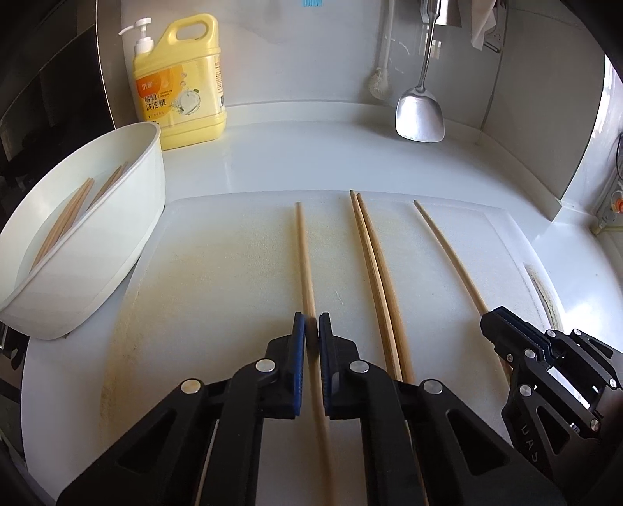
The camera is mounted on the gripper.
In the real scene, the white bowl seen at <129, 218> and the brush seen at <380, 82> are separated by 16.6 inches, point to point.
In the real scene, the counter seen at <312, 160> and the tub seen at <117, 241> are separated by 9.0 inches, point to point.
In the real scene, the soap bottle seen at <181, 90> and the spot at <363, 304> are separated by 14.2 inches, point to point.
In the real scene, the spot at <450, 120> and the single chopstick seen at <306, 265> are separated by 18.8 inches, point to point.
